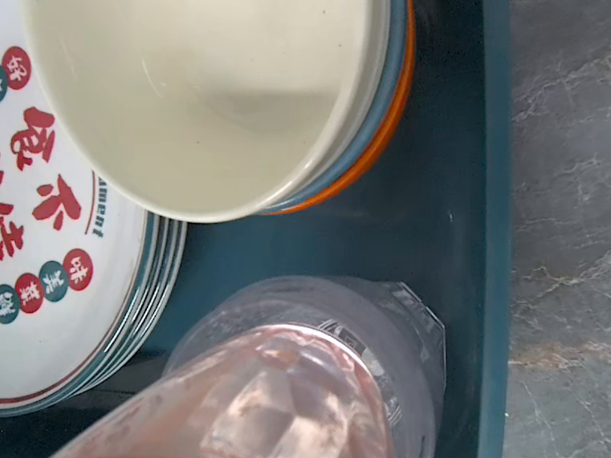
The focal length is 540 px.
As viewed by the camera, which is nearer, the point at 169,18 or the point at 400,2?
the point at 400,2

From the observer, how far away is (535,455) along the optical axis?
0.218 meters

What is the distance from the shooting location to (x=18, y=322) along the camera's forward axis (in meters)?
0.291

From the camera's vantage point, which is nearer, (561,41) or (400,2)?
(400,2)

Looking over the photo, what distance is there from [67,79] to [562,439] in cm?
22.6

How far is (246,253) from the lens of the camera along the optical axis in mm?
271

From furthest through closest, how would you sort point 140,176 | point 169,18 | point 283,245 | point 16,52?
point 16,52, point 283,245, point 169,18, point 140,176

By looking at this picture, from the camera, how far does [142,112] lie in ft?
0.649

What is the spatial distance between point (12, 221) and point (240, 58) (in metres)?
0.155

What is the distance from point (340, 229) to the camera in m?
0.250

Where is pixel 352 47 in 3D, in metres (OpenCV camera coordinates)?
(0.013, -0.042, 0.138)

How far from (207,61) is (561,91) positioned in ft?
0.461

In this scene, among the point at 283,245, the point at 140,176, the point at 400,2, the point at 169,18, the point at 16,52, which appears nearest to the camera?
the point at 400,2

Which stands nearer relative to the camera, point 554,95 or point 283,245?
point 554,95

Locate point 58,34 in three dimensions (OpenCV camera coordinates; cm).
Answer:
(-7.4, -5.6, 18.9)

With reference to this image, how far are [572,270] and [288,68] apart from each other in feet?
0.450

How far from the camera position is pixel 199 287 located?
282mm

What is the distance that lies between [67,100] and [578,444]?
0.228m

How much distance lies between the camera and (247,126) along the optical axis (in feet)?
0.667

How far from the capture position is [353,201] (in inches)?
9.72

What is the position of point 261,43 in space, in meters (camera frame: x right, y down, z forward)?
(-0.014, -0.062, 0.206)

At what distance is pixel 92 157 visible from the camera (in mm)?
184
